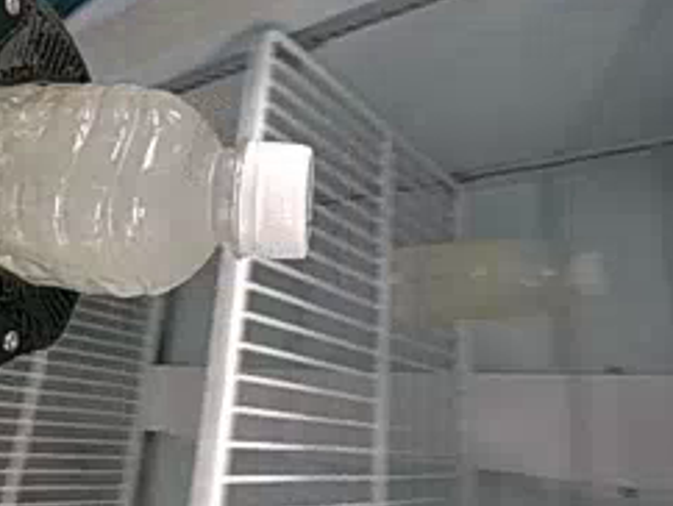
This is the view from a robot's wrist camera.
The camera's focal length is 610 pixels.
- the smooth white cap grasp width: 18 mm
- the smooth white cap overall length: 29 mm
